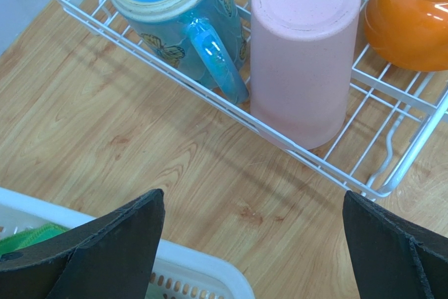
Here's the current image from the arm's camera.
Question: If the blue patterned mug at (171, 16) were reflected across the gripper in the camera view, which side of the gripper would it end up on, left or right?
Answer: right

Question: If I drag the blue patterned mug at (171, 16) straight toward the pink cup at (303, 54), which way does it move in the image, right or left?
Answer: right

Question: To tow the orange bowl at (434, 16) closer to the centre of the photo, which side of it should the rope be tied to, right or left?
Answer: left

